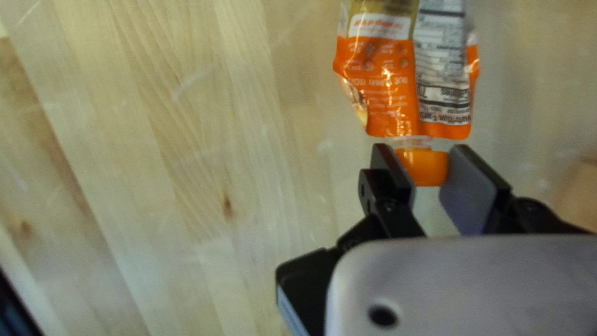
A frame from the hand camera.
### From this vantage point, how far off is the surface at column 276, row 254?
Roughly 10.5in from the viewpoint.

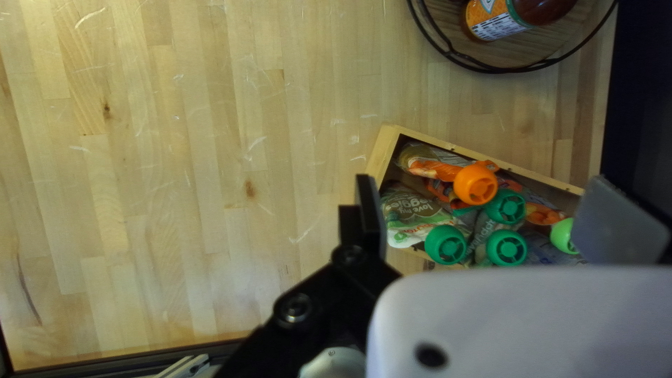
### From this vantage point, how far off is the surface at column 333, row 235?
Roughly 18.2in from the viewpoint.

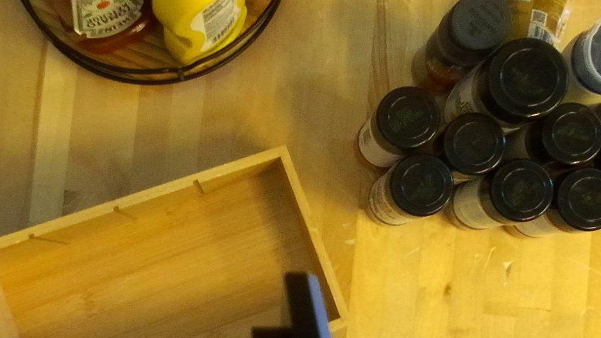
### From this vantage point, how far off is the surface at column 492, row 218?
Roughly 19.9in from the viewpoint.

